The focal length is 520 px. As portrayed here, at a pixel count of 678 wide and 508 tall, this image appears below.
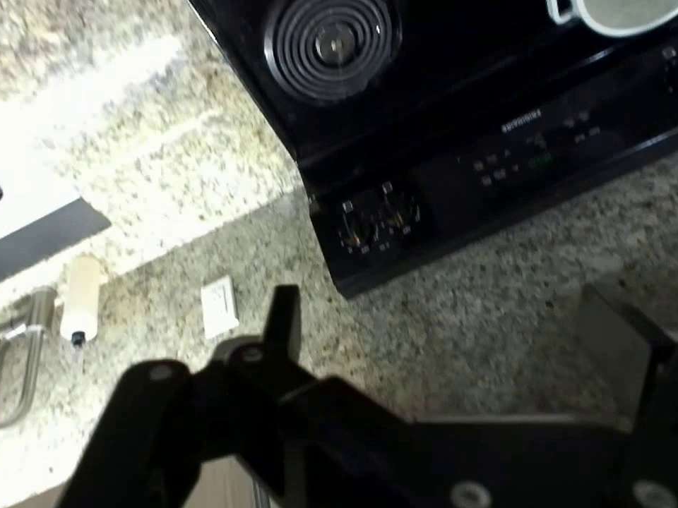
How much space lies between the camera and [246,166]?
107.5 cm

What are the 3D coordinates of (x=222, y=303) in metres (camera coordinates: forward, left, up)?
(1.084, 0.243, -0.104)

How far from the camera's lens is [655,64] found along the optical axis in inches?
34.55

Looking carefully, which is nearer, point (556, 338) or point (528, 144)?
point (556, 338)

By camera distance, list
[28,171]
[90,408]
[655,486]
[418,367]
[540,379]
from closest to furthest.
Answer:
[655,486], [540,379], [418,367], [28,171], [90,408]

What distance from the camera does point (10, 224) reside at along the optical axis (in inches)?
40.86

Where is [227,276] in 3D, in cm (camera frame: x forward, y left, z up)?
(111.9, 24.0, -4.8)

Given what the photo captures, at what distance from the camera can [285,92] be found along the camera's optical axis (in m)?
0.90

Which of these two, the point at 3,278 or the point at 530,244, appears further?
the point at 3,278

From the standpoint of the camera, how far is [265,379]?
106mm

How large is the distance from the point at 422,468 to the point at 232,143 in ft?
3.30

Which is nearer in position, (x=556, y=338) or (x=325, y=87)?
(x=556, y=338)

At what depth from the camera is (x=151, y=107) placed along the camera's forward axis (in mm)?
915

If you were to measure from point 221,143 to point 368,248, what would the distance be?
0.36 m

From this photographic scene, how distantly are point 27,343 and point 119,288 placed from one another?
26.1 centimetres

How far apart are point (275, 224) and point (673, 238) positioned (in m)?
0.74

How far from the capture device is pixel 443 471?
0.07 metres

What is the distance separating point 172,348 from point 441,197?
62.3cm

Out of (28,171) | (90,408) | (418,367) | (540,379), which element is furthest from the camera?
(90,408)

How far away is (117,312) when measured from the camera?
3.919 feet

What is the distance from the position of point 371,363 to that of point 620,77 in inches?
25.74

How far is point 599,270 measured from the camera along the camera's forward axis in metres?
0.80

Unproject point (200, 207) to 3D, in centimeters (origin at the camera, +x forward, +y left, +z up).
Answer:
(113.2, 30.1, 10.1)
